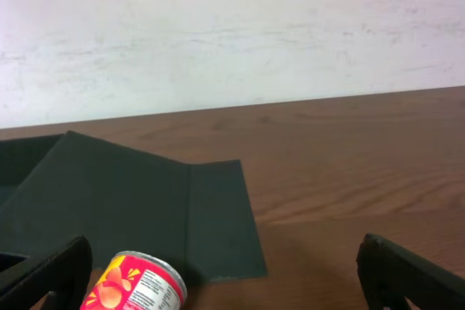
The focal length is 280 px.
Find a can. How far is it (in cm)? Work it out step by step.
Location: (139, 284)
Opposite edges: (98, 280), (182, 280)
Apparent size = 182 - 98 = 84 px
True size ≈ 6.1 cm
Depth = focal length × true size / apparent size = 280 × 6.1 / 84 = 20.3 cm
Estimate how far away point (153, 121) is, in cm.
58.1
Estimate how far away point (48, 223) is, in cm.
25.6
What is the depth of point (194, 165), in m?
0.43
